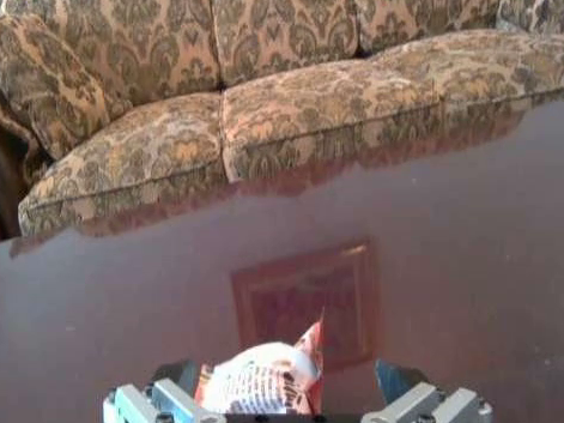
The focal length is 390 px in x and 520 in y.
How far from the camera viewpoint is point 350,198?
513 mm

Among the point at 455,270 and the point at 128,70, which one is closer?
the point at 455,270

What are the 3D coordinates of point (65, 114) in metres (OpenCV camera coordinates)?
(-0.620, -0.208, 1.088)

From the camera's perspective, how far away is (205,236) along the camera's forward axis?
1.609ft

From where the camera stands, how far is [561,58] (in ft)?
3.497

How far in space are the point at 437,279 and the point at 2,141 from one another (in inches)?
42.16

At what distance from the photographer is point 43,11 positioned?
1370 millimetres

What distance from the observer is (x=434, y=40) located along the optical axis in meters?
1.464

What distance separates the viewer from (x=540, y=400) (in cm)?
25.2

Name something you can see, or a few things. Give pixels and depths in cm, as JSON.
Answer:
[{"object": "wrapper", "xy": [264, 381], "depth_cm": 21.9}, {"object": "glossy tabletop", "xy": [449, 260], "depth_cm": 38.0}]

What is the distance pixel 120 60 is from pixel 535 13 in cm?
146.0

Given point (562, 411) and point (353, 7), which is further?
point (353, 7)

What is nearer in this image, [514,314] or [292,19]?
[514,314]

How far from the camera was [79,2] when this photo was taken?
1.380m

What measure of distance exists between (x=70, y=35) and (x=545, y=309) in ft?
5.074

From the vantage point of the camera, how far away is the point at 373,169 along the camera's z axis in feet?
1.864

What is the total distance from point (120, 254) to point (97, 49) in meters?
1.139

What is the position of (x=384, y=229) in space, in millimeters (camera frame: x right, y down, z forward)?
(115, 16, 440)
